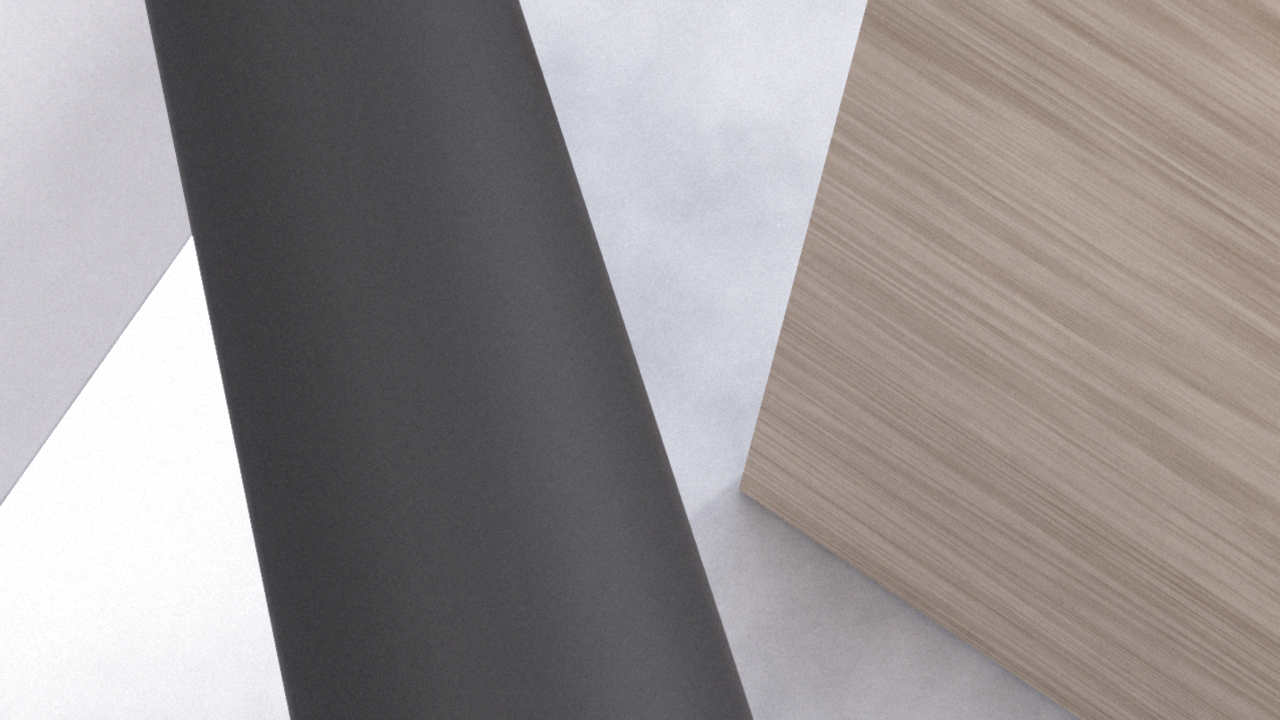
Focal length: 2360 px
(1) Estimate how far from the lens the point at (911, 292) is. Give it in cm. Just the number.
Solution: 58.4
(2) which of the point at (1065, 678) and the point at (435, 131) does the camera see from farther away
Solution: point at (1065, 678)
(3) what is distance of the point at (178, 395) to the camera
Give it in cm. Just the number.
Solution: 97.5
(4) From the camera, how far is the point at (869, 463) (cm)? Just the number.
Solution: 77.6
